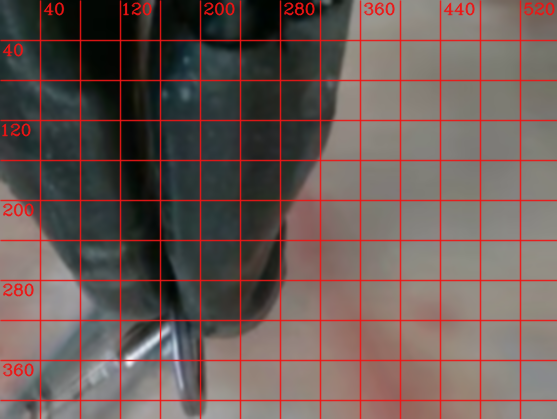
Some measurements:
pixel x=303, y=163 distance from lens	64 mm
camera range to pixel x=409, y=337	216 mm
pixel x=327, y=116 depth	64 mm
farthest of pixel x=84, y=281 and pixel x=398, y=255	Pixel x=398, y=255
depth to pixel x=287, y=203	67 mm
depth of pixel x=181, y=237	66 mm
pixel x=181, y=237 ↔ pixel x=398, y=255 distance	180 mm
